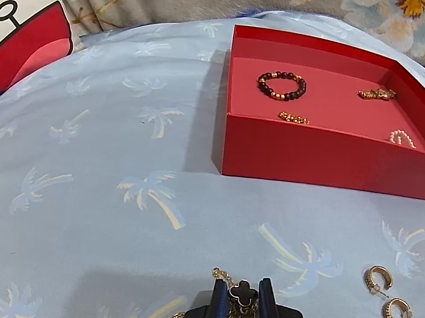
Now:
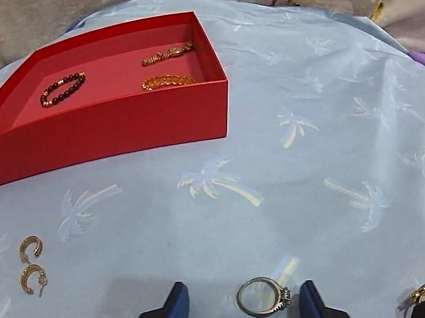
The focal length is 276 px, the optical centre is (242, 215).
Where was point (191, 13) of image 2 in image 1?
[396, 62]
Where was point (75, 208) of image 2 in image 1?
[400, 244]
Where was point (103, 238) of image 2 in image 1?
out of view
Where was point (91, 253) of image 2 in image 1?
out of view
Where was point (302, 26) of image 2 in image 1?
out of view
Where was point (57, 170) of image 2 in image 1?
[354, 192]
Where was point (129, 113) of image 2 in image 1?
out of view
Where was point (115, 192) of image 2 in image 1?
out of view
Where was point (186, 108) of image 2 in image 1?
out of view
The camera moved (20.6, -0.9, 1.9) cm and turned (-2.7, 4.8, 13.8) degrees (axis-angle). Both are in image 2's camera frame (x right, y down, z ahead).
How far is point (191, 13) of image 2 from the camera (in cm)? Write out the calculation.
Same point in image 1: (396, 62)
Lens distortion: too large to triangulate
Depth ≈ 29.9 cm
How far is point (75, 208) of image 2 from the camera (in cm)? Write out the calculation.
Same point in image 1: (400, 244)
Lens distortion: too large to triangulate
Depth ≈ 15.8 cm
